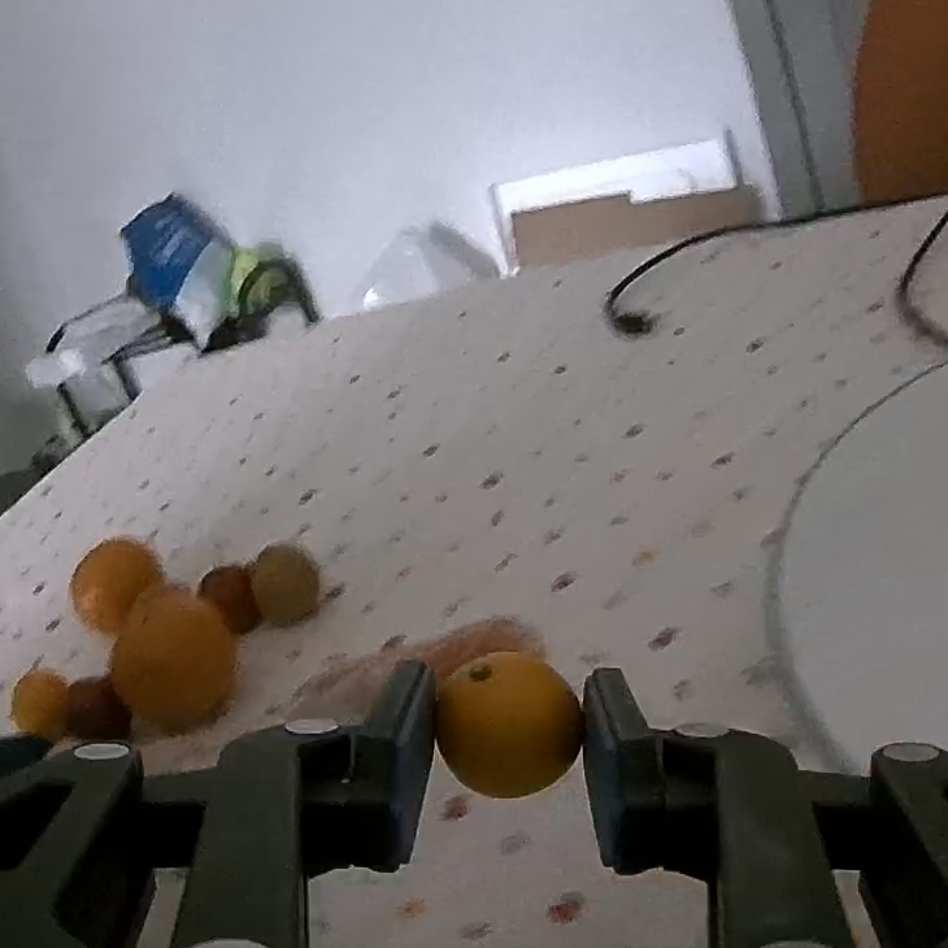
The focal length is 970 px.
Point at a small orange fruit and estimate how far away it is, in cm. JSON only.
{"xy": [504, 707], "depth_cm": 12.3}
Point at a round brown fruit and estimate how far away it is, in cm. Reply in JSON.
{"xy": [173, 660], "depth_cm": 27.7}
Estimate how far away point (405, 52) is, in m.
1.689
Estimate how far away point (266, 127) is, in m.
1.840
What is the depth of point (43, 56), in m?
1.862
